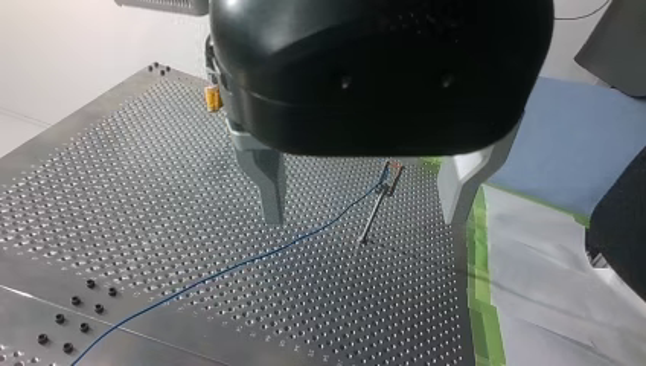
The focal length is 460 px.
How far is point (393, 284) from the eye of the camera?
75.5cm

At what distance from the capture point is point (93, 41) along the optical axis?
5.360ft

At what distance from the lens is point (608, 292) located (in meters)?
0.95

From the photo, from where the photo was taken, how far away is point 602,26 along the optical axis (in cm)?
146.4

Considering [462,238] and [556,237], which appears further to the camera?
[556,237]

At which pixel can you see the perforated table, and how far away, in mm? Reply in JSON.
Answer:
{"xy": [136, 166], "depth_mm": 806}

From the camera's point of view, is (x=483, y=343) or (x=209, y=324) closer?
(x=209, y=324)

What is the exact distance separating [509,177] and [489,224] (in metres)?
0.34

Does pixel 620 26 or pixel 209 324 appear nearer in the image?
pixel 209 324

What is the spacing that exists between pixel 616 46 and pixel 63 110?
196.9 centimetres

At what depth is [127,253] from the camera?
0.65 meters

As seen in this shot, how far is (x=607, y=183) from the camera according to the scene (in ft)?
4.10

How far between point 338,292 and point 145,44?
1295 mm

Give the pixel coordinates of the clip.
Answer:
[390,173]

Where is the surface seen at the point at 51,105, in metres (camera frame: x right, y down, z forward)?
(-1.088, -0.359, 1.824)

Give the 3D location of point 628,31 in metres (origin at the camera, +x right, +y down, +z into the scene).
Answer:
(0.903, -0.500, 1.391)

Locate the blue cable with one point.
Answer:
(229,269)

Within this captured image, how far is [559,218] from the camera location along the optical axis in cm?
111.2

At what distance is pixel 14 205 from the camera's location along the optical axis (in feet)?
2.17

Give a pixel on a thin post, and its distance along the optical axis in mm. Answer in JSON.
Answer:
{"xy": [375, 211], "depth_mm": 789}

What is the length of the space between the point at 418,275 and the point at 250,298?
0.977 ft
